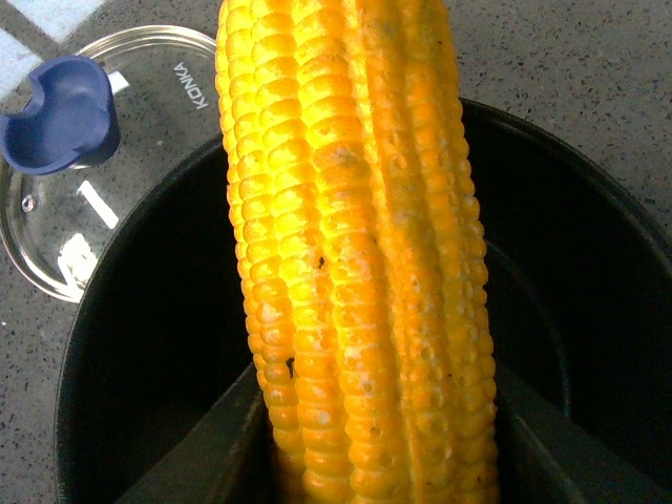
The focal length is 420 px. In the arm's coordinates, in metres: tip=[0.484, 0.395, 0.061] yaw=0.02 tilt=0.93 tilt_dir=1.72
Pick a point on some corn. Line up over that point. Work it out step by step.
Corn: at (360, 251)
Spot straight below the gripper: (369, 350)
Offset right in the image: about 0.002 m
Offset up in the image: about 0.008 m
Image right, in the arm's axes = (cos(yaw), sin(yaw)) = (cos(0.02), sin(0.02)) = (1.000, 0.020)
Image up, in the arm's axes = (-sin(yaw), cos(yaw)) = (-0.020, 1.000)
Move = offset right * image right + offset up * image up = 0.002 * (1.000, 0.020) + 0.008 * (-0.020, 1.000) = (0.002, 0.008) m
Target = tip + move = (0.484, 0.395) + (0.002, 0.008) = (0.486, 0.403) m
Distance to move = sqrt(0.002^2 + 0.008^2) = 0.008 m
Lined up before the move (within 0.02 m)? 0.008 < 0.02, so yes
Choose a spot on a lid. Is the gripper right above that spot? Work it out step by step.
Lid: at (70, 186)
Spot straight below the gripper: (369, 350)
Offset right in the image: about -0.165 m
Offset up in the image: about 0.100 m
Image right, in the arm's axes = (cos(yaw), sin(yaw)) = (cos(0.02), sin(0.02)) = (1.000, 0.020)
Image up, in the arm's axes = (-sin(yaw), cos(yaw)) = (-0.020, 1.000)
Move = offset right * image right + offset up * image up = -0.165 * (1.000, 0.020) + 0.100 * (-0.020, 1.000) = (-0.167, 0.097) m
Target = tip + move = (0.484, 0.395) + (-0.167, 0.097) = (0.317, 0.492) m
Distance to move = sqrt((-0.167)^2 + 0.097^2) = 0.193 m
Lined up (within 0.02 m)? 0.193 >= 0.02, so no
